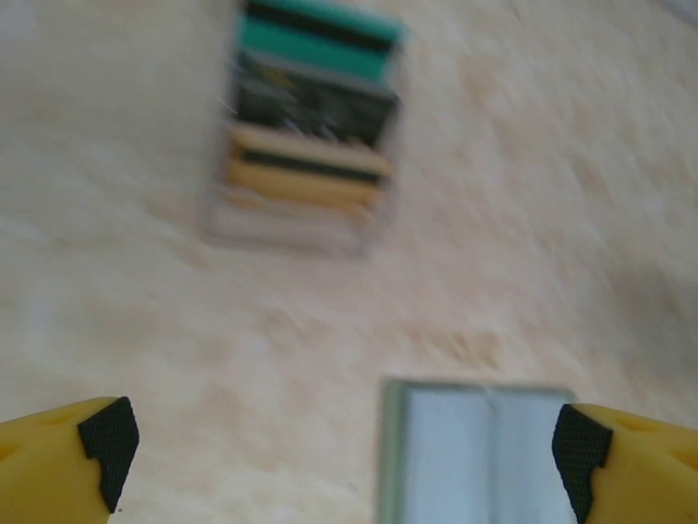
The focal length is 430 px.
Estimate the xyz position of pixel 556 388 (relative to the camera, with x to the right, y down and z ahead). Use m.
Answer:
(0.163, 0.092, 0.322)

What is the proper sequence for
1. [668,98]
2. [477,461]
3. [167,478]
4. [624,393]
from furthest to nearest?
1. [668,98]
2. [624,393]
3. [477,461]
4. [167,478]

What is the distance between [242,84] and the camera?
0.713 ft

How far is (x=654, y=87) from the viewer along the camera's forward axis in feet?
1.443

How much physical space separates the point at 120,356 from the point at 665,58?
58.6 cm

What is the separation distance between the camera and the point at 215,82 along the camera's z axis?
27.7cm

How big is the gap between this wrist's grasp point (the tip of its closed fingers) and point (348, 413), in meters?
0.180

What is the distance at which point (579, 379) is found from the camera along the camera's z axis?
13.03 inches

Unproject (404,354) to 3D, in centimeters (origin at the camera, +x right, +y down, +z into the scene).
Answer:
(4.1, 5.9, 28.5)

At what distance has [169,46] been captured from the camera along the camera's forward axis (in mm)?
271

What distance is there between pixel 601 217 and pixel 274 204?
0.963 ft

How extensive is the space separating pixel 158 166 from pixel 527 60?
1.077 ft

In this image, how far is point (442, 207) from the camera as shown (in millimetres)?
318

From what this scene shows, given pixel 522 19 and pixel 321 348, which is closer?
pixel 321 348

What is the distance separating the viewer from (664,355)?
14.51 inches

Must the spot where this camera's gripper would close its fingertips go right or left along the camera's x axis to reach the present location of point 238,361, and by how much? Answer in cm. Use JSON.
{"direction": "left", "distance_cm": 6.1}

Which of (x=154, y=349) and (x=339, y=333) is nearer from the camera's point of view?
(x=154, y=349)

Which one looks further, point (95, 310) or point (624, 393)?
point (624, 393)

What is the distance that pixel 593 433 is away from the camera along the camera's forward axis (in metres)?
0.080

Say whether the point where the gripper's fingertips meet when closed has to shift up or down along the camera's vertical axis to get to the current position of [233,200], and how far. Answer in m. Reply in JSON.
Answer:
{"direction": "up", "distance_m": 0.073}

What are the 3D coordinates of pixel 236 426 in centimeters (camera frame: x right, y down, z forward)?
(-5.9, 9.0, 24.0)

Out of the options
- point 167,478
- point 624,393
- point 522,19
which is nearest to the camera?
point 167,478

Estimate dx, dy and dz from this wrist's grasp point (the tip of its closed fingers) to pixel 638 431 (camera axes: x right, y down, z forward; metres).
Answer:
(0.052, -0.005, -0.018)

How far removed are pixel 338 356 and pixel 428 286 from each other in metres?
0.082

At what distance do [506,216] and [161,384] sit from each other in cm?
27.2

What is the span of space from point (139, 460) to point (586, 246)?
363 mm

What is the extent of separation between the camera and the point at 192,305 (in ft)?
0.805
